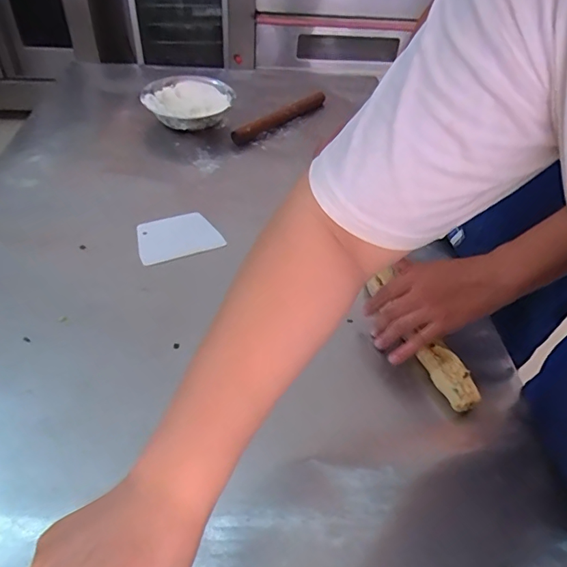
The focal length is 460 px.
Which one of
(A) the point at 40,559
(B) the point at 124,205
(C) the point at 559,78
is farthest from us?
(B) the point at 124,205

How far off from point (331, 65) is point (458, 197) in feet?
7.74

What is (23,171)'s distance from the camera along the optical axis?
2.793 ft

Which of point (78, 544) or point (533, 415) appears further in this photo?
point (533, 415)

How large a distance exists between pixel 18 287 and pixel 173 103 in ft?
1.58

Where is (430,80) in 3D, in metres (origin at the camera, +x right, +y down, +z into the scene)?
(0.081, -0.112, 0.255)

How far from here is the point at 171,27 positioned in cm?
233.0

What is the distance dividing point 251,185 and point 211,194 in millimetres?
93

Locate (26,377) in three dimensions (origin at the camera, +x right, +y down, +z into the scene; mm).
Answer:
(-306, 112, 545)

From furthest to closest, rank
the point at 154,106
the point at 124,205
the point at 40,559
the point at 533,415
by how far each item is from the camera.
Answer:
the point at 154,106
the point at 124,205
the point at 533,415
the point at 40,559

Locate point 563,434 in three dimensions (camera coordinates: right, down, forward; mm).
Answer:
(270, 145, 447)

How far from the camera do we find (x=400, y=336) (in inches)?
21.93

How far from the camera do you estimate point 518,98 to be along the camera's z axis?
238 mm

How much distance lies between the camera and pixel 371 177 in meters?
0.29

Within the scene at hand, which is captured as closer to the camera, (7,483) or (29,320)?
(7,483)

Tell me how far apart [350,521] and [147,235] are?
50.7 cm

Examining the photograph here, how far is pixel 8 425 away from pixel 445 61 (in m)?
0.54

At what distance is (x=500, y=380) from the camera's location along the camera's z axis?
1.884 feet

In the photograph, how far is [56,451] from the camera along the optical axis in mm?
503

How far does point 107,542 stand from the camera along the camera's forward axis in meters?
0.25

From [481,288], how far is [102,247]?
0.55 metres

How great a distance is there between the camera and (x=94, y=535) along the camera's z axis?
0.26 meters

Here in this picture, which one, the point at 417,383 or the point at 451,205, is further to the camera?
the point at 417,383
